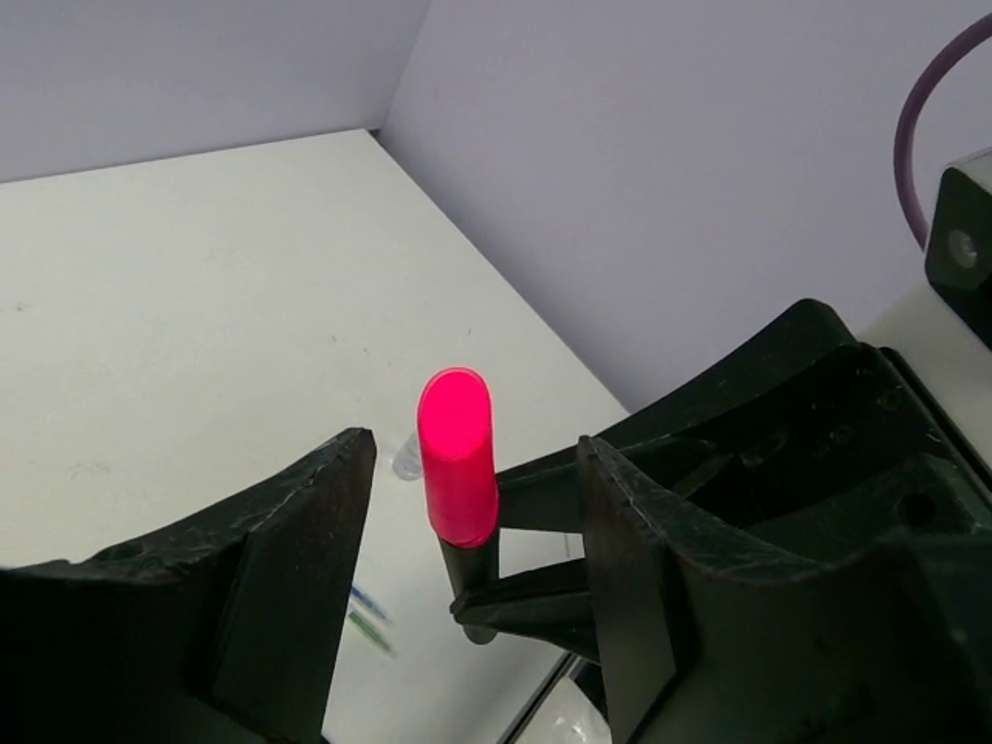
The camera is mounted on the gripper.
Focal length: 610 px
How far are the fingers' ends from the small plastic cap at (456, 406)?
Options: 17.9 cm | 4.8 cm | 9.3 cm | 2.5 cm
2.5 cm
